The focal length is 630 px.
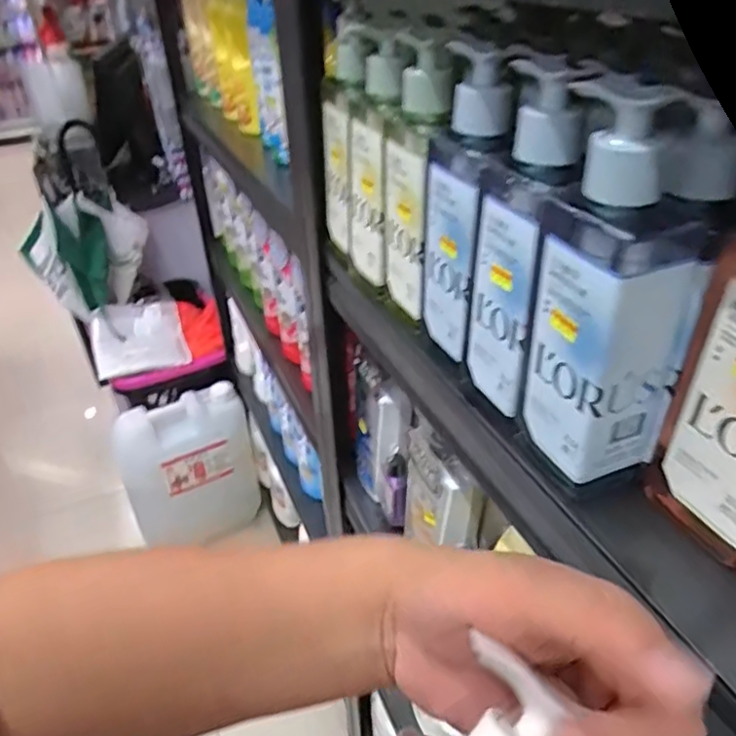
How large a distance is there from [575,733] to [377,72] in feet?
1.560

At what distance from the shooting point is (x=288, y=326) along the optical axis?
1.084 meters

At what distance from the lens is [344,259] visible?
2.116 feet

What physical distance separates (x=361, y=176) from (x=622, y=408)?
31.4 cm

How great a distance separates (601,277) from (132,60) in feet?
7.870

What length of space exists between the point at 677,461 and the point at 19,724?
1.200ft

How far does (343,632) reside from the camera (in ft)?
0.931

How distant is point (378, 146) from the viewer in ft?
1.690

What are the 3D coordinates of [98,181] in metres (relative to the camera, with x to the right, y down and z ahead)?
(-0.947, -0.656, 2.228)

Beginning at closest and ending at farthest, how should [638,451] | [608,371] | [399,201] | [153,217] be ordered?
[608,371], [638,451], [399,201], [153,217]

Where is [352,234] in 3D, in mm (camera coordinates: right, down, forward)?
(-14, -126, 596)

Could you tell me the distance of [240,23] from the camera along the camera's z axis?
3.278 ft

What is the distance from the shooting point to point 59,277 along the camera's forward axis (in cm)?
201.2

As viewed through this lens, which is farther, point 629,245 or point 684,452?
point 684,452

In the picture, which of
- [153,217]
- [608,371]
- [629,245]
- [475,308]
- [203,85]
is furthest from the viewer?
[153,217]

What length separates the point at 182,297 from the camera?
2.277 meters

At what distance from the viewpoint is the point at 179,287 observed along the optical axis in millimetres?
2316

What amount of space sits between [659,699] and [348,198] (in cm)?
49.5

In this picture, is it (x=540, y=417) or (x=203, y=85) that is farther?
(x=203, y=85)

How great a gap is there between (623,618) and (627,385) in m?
0.159

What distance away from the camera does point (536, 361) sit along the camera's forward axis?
14.58 inches

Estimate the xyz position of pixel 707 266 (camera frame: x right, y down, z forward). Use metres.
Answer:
(0.164, -0.049, 0.306)

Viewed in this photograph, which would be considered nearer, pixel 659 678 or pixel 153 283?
pixel 659 678
